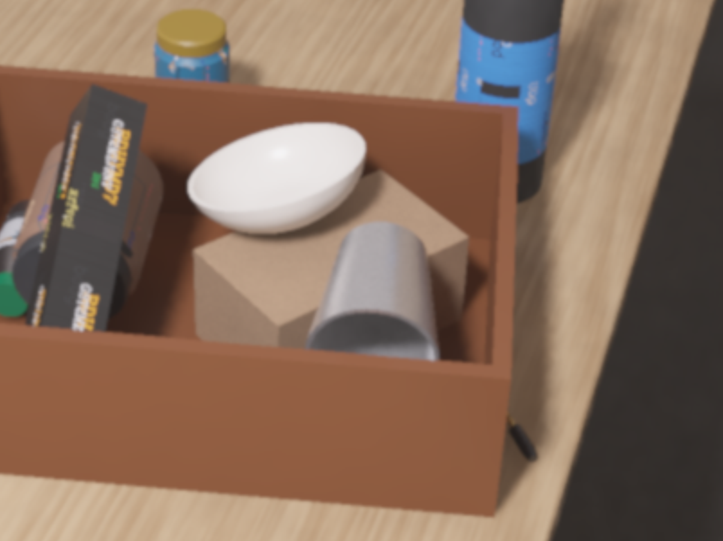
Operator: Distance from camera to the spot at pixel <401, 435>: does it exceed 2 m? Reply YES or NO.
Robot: NO
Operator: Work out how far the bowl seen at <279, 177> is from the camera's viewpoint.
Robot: It's 1.268 m away.
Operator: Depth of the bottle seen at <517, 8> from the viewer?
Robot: I'd say 1.279 m.
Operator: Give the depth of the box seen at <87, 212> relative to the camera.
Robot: It's about 1.133 m away.
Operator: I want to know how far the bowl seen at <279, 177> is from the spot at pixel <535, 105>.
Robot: That's roughly 0.213 m.
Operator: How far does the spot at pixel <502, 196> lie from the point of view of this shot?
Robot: Around 1.198 m.
